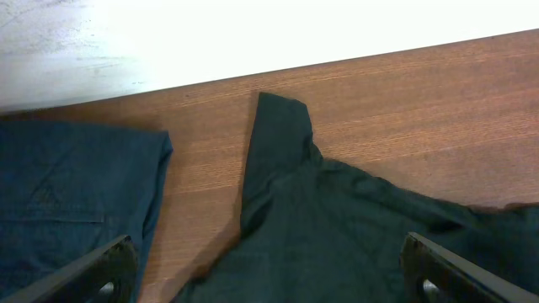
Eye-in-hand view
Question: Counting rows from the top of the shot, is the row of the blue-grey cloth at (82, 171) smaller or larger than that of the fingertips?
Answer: smaller

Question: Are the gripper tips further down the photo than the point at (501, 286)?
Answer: no

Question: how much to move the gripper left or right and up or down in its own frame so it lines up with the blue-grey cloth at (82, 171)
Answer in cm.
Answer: 22.0 centimeters left; 8.8 centimeters down

